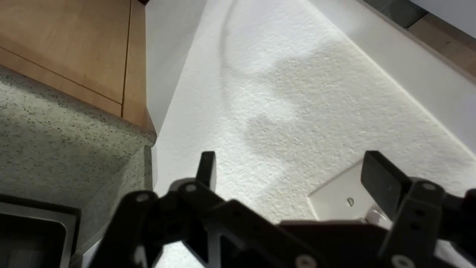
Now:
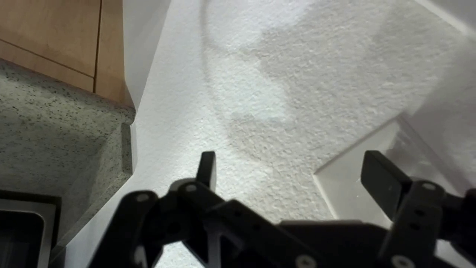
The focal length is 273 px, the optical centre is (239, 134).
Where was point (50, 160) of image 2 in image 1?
[78, 175]
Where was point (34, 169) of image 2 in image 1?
[63, 182]
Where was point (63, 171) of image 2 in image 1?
[87, 185]
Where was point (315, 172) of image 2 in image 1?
[309, 195]
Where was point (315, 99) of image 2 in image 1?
[310, 139]
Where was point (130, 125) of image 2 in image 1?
[151, 148]
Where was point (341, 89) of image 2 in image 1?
[330, 133]
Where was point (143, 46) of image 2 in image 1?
[166, 79]
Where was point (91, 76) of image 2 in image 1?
[119, 103]
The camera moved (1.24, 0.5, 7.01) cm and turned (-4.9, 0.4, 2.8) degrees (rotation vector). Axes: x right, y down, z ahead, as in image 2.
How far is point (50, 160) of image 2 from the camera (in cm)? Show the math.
Same point in image 1: (78, 175)
Lens distortion: small
Corrected for the turn = (78, 175) rotated by (4.9, -0.4, -2.8) degrees = (79, 159)
Parallax in x = 79 - 50 = 29 px
Pixels from centre = 79 - 239 = -160 px
Depth = (focal length × move right - pixels from centre × move ahead) / parallax = (273 × 1.24 - (-160) × 7.01) / 29 = (338.52 - (-1121.6)) / 29 = 1460.12 / 29 = 50.3 cm
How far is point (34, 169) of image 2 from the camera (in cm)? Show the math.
Same point in image 1: (63, 182)
Lens distortion: small
Corrected for the turn = (63, 182) rotated by (4.9, -0.4, -2.8) degrees = (65, 167)
Parallax in x = 65 - 34 = 31 px
Pixels from centre = 65 - 239 = -174 px
Depth = (focal length × move right - pixels from centre × move ahead) / parallax = (273 × 1.24 - (-174) × 7.01) / 31 = (338.52 - (-1219.74)) / 31 = 1558.26 / 31 = 50.3 cm
